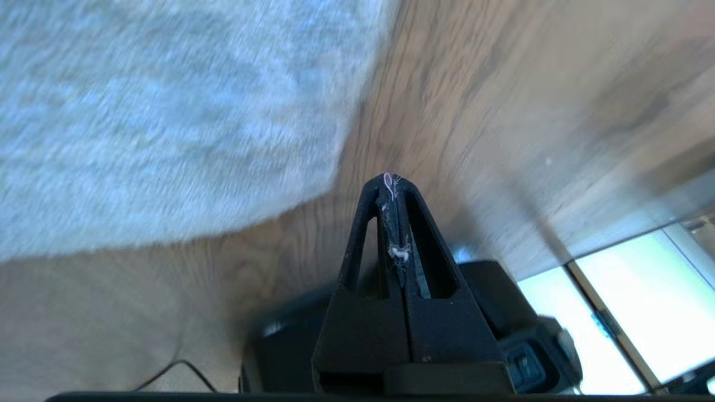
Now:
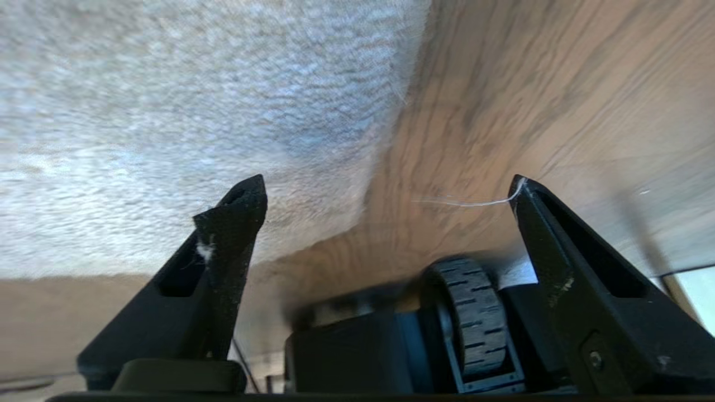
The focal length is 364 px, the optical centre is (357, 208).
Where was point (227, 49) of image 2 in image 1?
out of view
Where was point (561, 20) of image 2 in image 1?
out of view
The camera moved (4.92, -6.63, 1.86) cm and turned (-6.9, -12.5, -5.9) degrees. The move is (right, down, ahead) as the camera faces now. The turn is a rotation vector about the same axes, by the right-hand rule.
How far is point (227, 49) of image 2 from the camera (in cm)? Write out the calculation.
Match in image 1: out of view, so can't triangulate
Depth by eye: about 13.6 cm
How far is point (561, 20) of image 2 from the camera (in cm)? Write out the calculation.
Match in image 1: out of view, so can't triangulate
Depth by eye: about 16.2 cm
